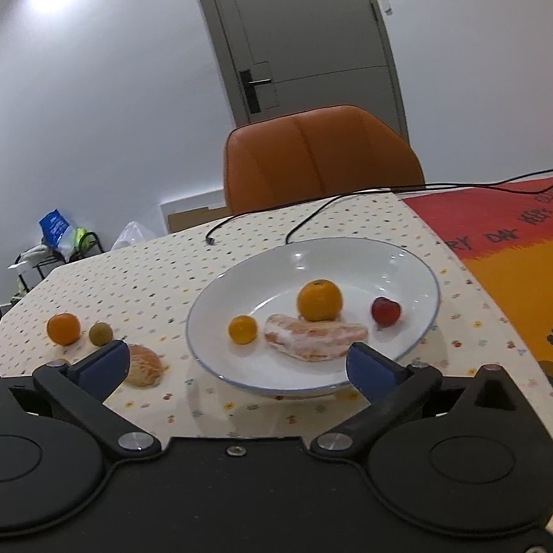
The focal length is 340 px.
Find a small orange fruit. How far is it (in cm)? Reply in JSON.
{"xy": [243, 329], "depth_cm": 28.0}
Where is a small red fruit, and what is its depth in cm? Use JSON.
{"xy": [386, 311], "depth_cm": 24.4}
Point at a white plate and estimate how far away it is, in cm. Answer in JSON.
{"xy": [415, 340], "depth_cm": 18.5}
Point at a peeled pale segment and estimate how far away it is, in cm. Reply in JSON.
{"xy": [313, 338], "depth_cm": 24.0}
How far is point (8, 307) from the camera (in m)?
2.392
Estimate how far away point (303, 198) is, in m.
0.731
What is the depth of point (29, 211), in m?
1.982
